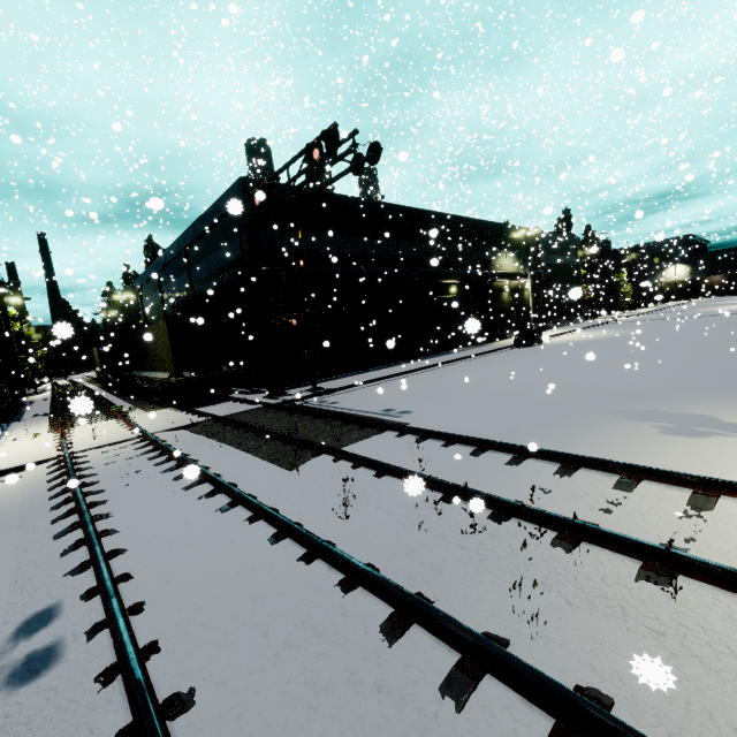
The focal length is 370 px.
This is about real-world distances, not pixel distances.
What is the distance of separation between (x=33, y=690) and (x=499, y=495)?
223 inches

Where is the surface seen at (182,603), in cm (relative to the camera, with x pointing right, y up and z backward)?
(-207, -262, -410)

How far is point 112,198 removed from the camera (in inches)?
453

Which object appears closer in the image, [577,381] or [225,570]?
[225,570]

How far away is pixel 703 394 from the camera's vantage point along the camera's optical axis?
410 inches

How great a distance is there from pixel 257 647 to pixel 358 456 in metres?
4.49

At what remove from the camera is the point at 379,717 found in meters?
2.66

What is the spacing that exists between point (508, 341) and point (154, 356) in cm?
2706

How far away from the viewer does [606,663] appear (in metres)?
2.83

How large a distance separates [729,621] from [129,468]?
1104 cm

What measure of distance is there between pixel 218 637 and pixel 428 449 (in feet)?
18.3

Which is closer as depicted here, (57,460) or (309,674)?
(309,674)

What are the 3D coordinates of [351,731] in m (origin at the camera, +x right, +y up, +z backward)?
(-0.12, -2.56, -2.60)

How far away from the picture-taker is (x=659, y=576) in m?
3.60

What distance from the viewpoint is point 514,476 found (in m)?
6.38

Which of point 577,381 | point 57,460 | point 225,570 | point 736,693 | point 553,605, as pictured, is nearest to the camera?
point 736,693

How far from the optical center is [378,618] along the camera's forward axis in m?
3.55

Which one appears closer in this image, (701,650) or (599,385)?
(701,650)

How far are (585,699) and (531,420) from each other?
805 cm

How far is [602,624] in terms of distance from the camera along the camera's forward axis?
3.29 m

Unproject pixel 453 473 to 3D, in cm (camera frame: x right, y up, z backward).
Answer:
(156, -194, -679)

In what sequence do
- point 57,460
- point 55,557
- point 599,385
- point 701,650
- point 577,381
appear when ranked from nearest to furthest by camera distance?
point 701,650, point 55,557, point 57,460, point 599,385, point 577,381

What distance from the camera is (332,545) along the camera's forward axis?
4.52m
